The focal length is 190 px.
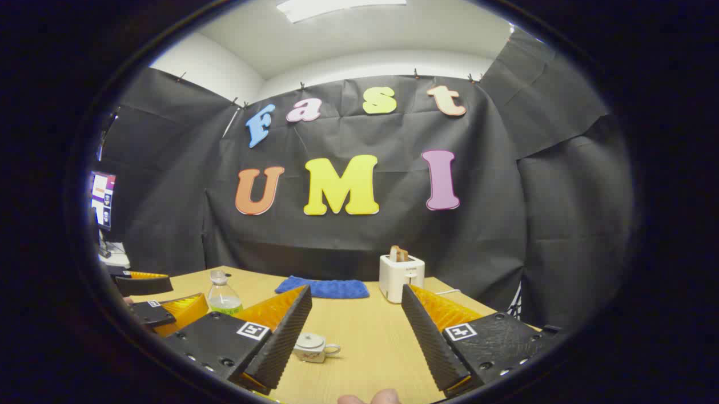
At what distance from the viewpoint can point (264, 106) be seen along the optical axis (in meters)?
1.064

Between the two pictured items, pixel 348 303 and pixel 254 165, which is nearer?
pixel 348 303

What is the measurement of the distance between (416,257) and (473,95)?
1.123 meters

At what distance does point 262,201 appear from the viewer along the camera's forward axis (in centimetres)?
85.6

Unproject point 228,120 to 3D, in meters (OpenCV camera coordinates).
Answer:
(-1.023, -0.735, 1.012)

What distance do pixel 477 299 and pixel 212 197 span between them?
5.168 ft

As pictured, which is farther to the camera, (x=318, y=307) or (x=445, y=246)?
(x=445, y=246)

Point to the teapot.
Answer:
(312, 346)

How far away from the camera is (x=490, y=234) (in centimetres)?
63.1

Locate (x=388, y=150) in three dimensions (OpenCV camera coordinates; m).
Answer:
(0.137, -0.279, 0.835)

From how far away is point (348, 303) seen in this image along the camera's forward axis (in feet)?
1.707

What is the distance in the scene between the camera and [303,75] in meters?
1.508

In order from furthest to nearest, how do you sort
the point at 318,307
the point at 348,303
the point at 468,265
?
the point at 468,265, the point at 348,303, the point at 318,307

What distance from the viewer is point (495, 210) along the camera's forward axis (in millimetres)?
641

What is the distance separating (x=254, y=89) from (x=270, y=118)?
1.142 metres

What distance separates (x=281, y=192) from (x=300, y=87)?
1014 mm

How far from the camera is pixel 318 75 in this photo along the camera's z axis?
56.39 inches

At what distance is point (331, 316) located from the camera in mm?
415
